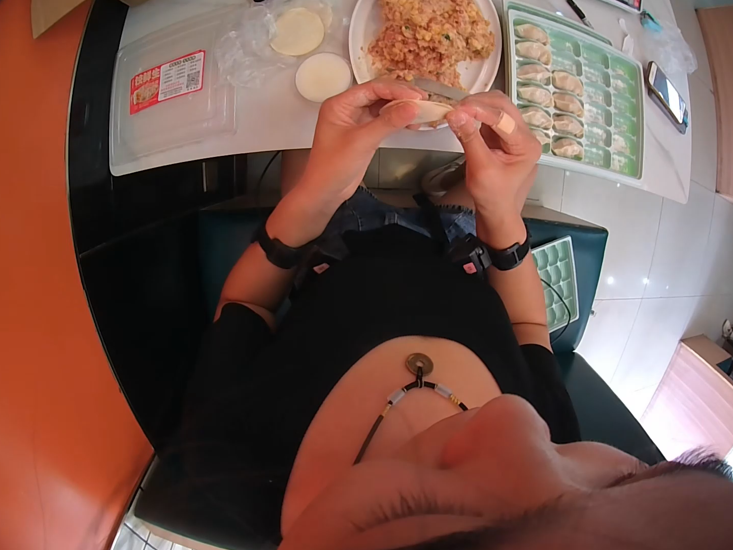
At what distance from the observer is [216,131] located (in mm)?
387

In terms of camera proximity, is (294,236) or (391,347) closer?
(391,347)

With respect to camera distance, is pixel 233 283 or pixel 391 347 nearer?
pixel 391 347

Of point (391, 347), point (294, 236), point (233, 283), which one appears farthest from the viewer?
point (233, 283)

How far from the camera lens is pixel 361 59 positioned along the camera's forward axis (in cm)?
34.5

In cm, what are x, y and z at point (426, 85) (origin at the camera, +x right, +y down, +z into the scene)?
(7.3, -24.1, 33.6)

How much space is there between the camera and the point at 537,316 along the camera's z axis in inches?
15.10

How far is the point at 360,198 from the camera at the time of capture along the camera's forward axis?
0.65 meters

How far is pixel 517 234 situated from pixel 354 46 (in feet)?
1.06

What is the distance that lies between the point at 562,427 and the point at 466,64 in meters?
0.47

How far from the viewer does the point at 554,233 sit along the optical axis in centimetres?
75.2

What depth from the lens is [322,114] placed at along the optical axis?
0.25m

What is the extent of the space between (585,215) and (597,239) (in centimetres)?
57.0

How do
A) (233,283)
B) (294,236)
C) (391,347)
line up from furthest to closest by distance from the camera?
(233,283)
(294,236)
(391,347)

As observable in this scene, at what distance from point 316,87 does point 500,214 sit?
28.1 cm

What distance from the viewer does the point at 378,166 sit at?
1.12m

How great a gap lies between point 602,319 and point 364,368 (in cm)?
188.3

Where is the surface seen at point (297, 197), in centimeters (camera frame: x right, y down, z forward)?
(-6.7, -7.4, 28.8)

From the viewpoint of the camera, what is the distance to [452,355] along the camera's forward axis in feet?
0.82

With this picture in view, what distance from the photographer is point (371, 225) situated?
562mm

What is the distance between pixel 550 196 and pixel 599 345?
109.0 centimetres

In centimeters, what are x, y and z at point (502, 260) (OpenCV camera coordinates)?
(15.9, -1.8, 33.8)
